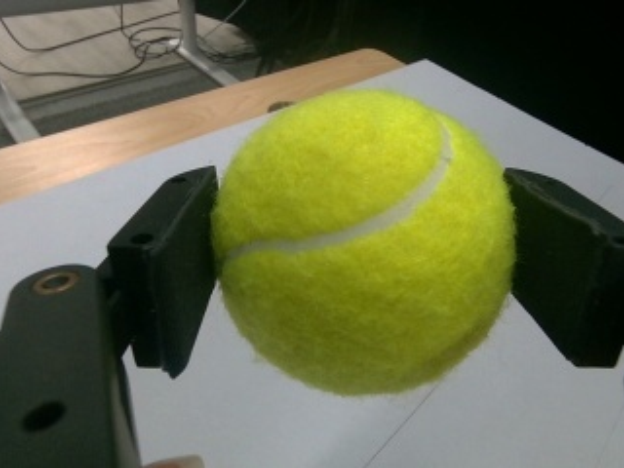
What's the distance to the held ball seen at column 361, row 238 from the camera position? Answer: 3.0 inches.
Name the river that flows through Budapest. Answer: The Danube
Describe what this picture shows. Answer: A black gripper holds a fuzzy yellow-green tennis ball above a white surface, with a wooden edge and some loose cables behind it.
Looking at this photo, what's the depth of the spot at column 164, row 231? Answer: 3.2 inches.
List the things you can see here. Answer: A tennis ball, black gripper jaws, a white sheet or board, a wooden surface, dark cables and pale metal legs.
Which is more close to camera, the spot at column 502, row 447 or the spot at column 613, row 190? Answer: The spot at column 502, row 447.
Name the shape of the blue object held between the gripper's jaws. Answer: Round, but it's yellow-green, not blue.
